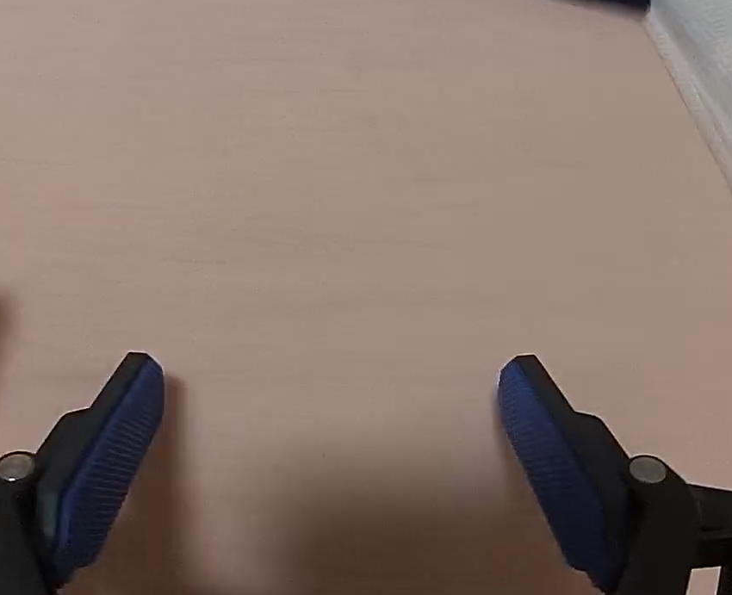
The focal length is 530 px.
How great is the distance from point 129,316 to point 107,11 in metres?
0.13

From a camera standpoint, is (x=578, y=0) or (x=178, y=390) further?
(x=578, y=0)

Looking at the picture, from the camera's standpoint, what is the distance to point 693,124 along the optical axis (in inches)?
8.66

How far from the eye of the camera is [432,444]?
139 mm

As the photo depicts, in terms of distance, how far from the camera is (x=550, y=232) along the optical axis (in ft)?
0.57

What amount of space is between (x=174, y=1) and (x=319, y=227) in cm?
12.0

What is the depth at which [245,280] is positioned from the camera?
145 mm

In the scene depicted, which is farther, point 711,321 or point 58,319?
point 711,321

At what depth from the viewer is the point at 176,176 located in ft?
0.50

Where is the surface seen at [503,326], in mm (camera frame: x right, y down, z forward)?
(41, 9, 157)

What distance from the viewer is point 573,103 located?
205 millimetres

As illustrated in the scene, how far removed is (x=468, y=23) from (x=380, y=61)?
0.06 m

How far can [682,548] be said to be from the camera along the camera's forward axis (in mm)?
62

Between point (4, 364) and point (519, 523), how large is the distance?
0.481ft

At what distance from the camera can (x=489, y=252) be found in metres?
0.17

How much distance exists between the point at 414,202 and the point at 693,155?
0.15 meters

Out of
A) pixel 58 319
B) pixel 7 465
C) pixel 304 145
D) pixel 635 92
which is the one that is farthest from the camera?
pixel 635 92

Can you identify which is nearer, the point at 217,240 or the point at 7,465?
the point at 7,465

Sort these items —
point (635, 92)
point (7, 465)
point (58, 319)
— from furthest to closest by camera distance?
point (635, 92) > point (58, 319) > point (7, 465)

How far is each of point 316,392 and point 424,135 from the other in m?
0.10

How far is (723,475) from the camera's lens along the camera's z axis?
0.15 metres

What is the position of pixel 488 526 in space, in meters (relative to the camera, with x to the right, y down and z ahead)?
(0.034, 0.063, 0.133)

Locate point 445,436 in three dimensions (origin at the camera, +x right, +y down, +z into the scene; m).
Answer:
(0.022, 0.038, 0.140)
